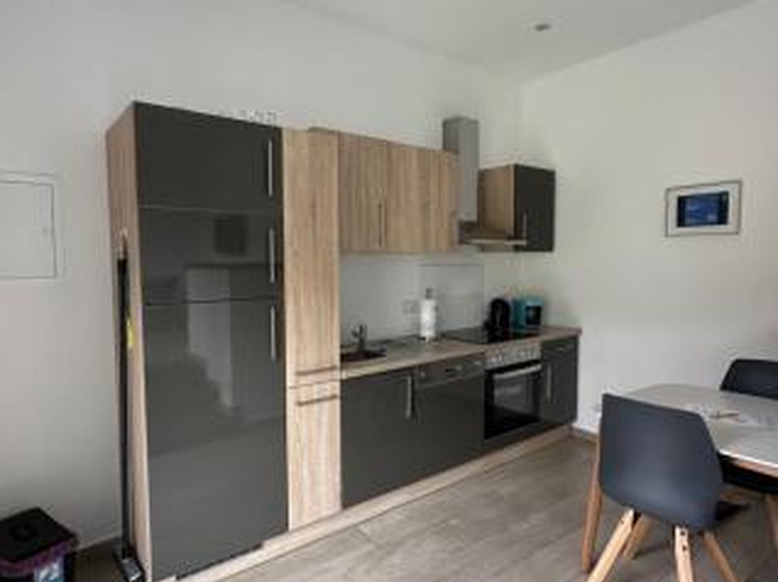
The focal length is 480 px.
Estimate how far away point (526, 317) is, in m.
4.002
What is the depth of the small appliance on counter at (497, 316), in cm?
380.3
